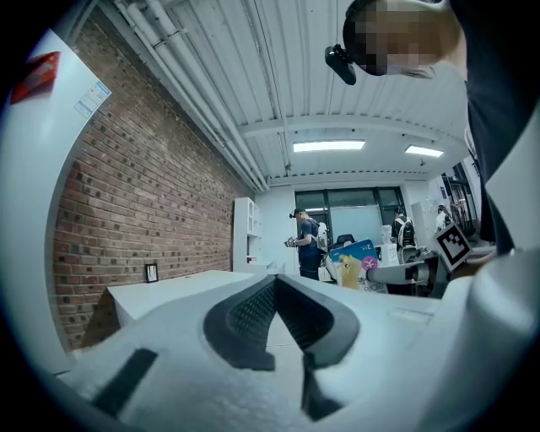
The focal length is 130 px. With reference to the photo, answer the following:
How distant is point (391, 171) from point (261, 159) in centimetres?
391.8

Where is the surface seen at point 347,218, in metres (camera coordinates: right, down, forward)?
(2.089, 0.105, 3.397)

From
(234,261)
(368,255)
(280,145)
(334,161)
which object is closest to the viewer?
(368,255)

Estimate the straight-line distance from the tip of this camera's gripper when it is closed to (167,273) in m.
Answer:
1.369

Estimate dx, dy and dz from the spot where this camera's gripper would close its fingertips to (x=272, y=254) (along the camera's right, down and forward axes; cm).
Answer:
(-5.9, 94.3, 297.0)

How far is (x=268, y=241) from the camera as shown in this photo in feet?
10.437

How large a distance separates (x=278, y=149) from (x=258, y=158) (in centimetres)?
50.8

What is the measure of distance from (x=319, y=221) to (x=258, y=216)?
1.746 metres

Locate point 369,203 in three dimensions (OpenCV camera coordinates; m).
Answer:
(2.898, -0.332, 3.395)

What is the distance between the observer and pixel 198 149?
1416 millimetres

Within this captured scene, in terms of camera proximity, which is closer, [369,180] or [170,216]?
[170,216]

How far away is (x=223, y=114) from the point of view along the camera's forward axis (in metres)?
1.218

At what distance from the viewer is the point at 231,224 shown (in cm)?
225.9

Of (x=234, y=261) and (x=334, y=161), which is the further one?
(x=334, y=161)

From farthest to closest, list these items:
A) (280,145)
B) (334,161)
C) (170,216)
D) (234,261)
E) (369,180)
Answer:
(369,180), (334,161), (280,145), (234,261), (170,216)

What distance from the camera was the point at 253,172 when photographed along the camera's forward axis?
2668 mm

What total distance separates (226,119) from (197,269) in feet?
6.096

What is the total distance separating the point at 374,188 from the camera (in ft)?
11.400

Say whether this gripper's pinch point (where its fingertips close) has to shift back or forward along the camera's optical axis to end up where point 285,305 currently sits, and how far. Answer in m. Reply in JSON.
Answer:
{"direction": "back", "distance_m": 0.022}

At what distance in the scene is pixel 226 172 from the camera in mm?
2161

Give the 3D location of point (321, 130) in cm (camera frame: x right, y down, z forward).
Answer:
(82.8, -149.2, 193.6)

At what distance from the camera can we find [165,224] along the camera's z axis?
3.163 feet

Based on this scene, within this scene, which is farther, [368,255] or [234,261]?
[234,261]

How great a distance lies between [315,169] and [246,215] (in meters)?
2.241

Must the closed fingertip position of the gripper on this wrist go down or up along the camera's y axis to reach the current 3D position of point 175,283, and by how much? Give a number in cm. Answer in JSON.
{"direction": "down", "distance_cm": 53.3}

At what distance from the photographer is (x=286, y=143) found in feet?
7.022

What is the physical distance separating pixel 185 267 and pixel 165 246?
13.09 inches
